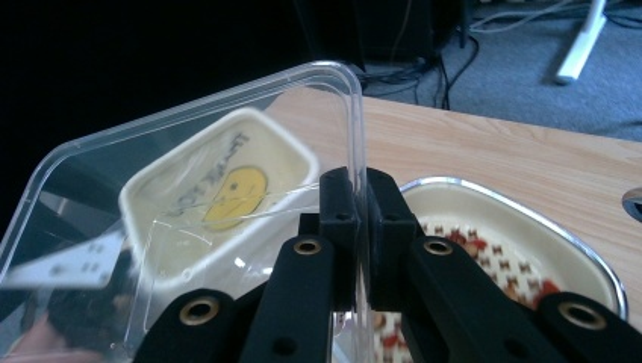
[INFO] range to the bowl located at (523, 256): 20.8 centimeters
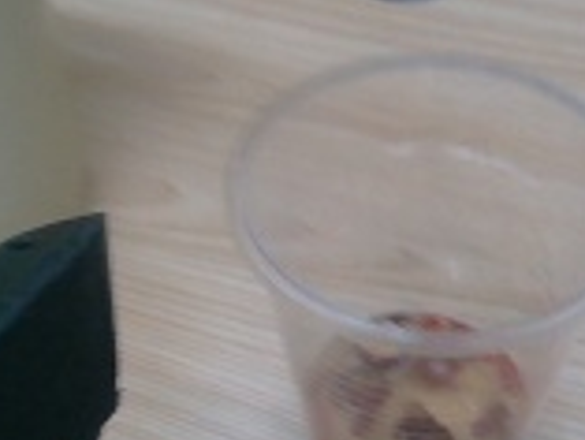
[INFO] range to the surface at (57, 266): 8.4 centimeters
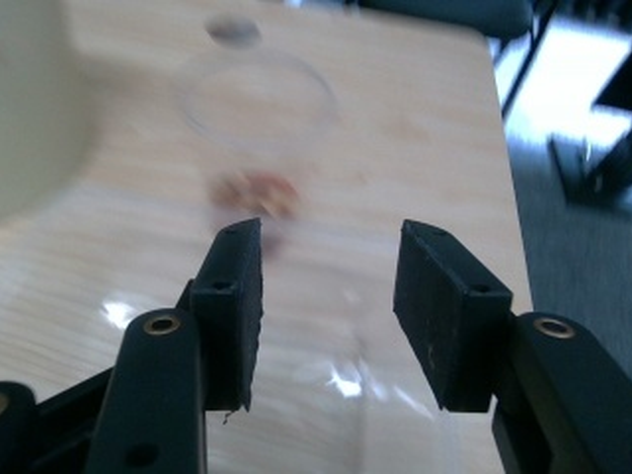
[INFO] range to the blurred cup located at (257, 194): 22.7 centimeters
